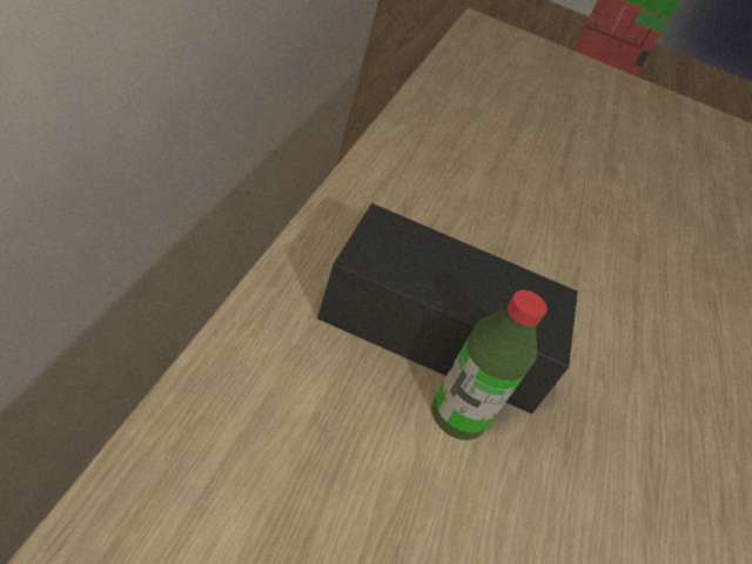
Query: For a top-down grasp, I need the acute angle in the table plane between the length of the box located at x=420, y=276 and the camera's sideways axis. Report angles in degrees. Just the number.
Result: 19
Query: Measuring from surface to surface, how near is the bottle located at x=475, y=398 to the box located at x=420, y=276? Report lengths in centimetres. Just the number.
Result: 0.9
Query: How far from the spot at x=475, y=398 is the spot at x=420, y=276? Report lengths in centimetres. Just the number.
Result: 14.2
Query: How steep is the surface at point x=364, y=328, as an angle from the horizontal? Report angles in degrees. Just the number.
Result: 90
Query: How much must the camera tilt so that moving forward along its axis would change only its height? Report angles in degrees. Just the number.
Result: 47
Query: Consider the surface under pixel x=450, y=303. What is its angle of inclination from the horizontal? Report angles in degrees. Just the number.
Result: 0
